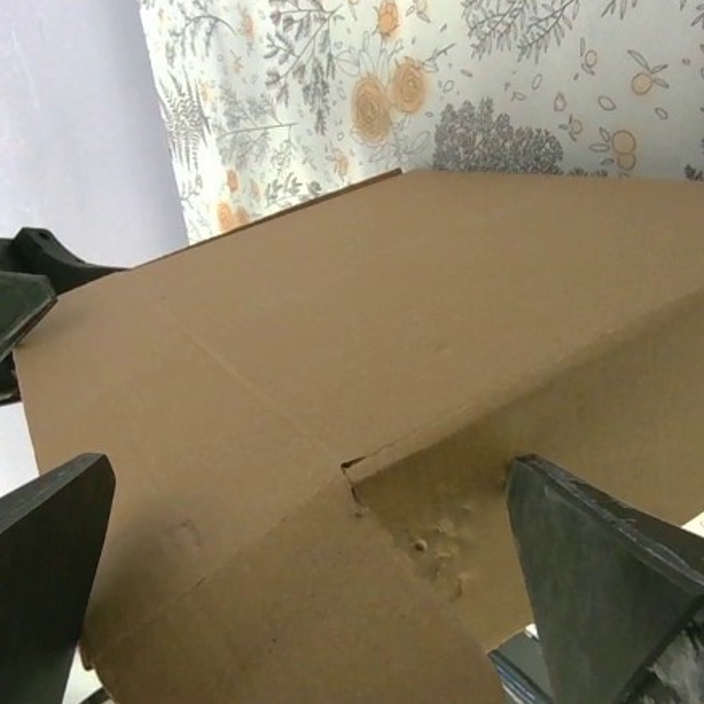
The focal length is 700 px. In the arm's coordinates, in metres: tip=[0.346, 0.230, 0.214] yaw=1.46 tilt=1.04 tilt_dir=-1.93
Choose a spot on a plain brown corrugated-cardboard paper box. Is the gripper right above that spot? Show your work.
Plain brown corrugated-cardboard paper box: at (634, 328)
Spot straight below the gripper: (308, 458)
Offset right in the image ≈ 0.016 m
Offset up in the image ≈ 0.015 m
Image right, in the arm's axes = (cos(yaw), sin(yaw)) = (cos(1.46), sin(1.46)) = (0.111, 0.994)
Image up, in the arm's axes = (-sin(yaw), cos(yaw)) = (-0.994, 0.111)
Move = offset right × image right + offset up × image up = 0.016 × (0.111, 0.994) + 0.015 × (-0.994, 0.111) = (-0.013, 0.018) m
Goal = tip + move = (0.346, 0.230) + (-0.013, 0.018) = (0.333, 0.248) m
Distance to move = √((-0.013)² + 0.018²) = 0.022 m
Lined up (within 0.02 m)? 0.022 ≥ 0.02, so no
